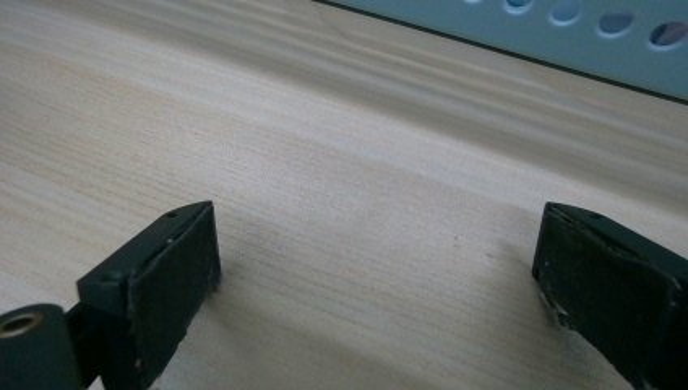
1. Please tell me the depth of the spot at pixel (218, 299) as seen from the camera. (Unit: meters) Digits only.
0.096
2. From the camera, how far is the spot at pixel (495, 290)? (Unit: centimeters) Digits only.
9.7
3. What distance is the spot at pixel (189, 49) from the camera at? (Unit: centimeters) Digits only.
14.0
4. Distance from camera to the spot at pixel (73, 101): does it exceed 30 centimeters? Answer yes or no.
no
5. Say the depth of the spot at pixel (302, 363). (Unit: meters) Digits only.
0.089
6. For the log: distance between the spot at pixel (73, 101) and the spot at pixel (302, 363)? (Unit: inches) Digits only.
4.9
